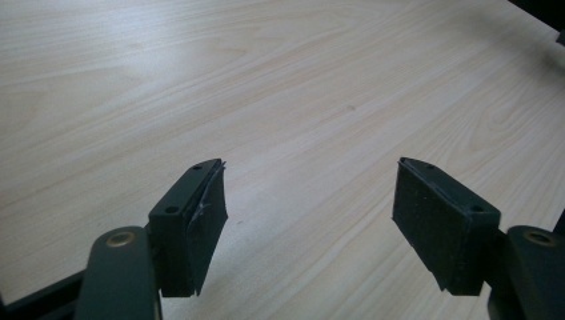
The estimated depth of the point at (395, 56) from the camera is 27.4 cm.
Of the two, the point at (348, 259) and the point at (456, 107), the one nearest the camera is the point at (348, 259).
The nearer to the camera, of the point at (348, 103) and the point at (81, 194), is the point at (81, 194).
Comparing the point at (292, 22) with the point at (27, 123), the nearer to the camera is the point at (27, 123).
